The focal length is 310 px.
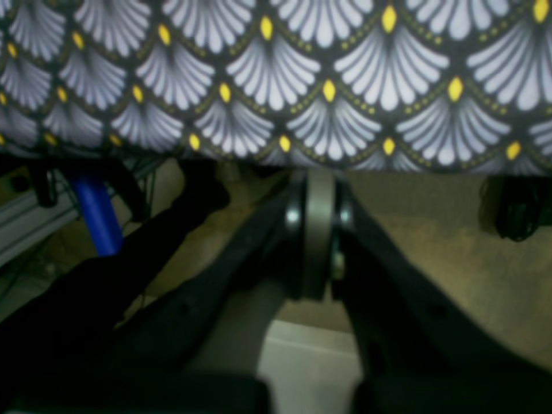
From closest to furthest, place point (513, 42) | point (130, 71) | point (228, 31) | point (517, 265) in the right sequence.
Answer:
point (513, 42), point (228, 31), point (130, 71), point (517, 265)

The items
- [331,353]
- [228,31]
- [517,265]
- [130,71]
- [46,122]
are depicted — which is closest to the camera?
[228,31]

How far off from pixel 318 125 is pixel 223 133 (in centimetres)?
3.9

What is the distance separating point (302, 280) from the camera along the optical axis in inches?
4.10

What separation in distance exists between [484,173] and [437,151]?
0.061 ft

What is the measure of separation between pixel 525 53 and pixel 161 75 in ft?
0.401

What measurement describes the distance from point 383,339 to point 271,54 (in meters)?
0.094

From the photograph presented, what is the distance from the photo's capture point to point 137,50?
0.124 metres

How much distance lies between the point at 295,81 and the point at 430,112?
46 millimetres

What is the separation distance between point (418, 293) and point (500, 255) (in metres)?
1.103

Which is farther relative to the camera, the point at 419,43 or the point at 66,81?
the point at 66,81

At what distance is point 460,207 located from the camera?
90.9cm

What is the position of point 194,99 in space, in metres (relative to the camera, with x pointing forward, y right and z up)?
(0.125, -0.031, 0.042)

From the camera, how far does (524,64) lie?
3.19 inches

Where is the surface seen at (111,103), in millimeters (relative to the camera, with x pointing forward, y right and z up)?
(140, -68, 43)

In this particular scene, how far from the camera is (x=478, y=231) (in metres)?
0.914

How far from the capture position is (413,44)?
90 millimetres

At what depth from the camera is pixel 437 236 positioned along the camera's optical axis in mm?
977

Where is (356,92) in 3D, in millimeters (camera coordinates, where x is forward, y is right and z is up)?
(102, 27, 38)

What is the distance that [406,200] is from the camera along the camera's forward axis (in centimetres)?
97.0

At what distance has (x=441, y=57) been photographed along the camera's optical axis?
0.088m

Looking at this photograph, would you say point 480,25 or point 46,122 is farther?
point 46,122

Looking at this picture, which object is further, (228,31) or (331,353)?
(331,353)
